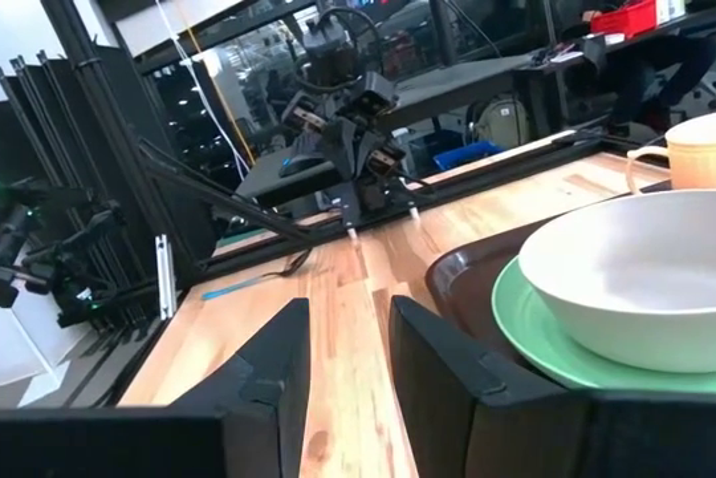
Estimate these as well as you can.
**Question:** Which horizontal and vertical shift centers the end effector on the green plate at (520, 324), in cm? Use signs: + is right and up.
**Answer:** 15.9, -12.5

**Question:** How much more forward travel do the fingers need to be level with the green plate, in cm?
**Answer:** 19.6

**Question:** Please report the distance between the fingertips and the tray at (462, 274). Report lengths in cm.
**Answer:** 41.0

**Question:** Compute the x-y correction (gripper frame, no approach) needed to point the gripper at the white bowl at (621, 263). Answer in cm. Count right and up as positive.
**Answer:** 25.4, -8.8

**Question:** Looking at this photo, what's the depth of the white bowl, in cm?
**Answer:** 35.6

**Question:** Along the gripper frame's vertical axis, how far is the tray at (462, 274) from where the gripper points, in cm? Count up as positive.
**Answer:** -15.0

